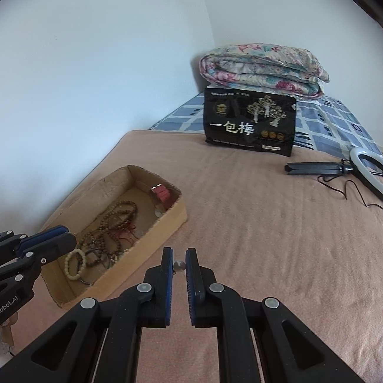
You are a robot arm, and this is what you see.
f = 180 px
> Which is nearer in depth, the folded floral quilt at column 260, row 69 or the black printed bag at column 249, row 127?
the black printed bag
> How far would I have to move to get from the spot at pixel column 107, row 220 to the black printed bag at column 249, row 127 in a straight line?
38.7cm
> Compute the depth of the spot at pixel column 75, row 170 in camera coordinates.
44.6cm
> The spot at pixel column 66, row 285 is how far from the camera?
22.4cm
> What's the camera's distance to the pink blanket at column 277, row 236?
26.6cm
